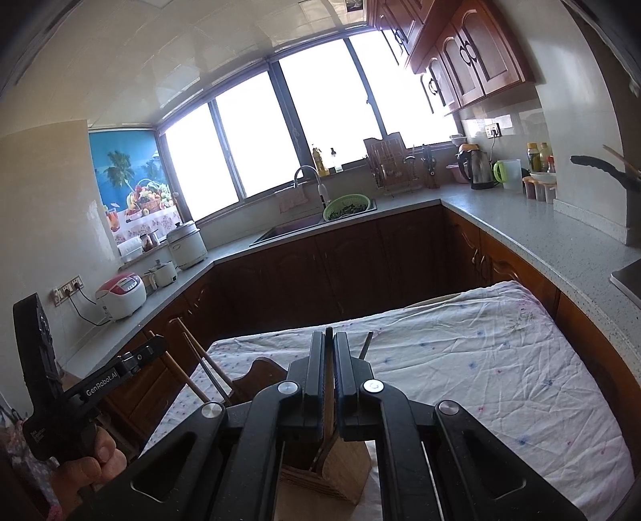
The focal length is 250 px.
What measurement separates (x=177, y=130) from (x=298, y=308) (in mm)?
2159

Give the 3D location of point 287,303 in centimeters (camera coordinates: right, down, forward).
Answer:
(-24.6, 17.8, 156.0)

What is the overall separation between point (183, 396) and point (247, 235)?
1.705 metres

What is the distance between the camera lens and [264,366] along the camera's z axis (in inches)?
8.19

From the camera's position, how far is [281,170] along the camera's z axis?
194.6cm

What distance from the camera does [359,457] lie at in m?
0.199

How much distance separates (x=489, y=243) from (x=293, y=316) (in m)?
1.245

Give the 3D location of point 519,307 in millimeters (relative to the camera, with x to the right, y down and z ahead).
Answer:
(371, 62, 363)

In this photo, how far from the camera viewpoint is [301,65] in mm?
1510

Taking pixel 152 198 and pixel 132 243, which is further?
pixel 152 198

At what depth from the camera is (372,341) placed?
0.451 m

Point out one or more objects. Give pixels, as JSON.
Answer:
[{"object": "dark utensil handle", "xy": [329, 385]}]

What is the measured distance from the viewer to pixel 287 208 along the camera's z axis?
6.076 ft

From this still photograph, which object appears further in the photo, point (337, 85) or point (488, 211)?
point (337, 85)

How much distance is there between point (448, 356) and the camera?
13.86 inches

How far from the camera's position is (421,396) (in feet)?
0.999

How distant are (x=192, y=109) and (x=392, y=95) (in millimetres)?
1820

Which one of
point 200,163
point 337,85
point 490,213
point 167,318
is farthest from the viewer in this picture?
point 200,163
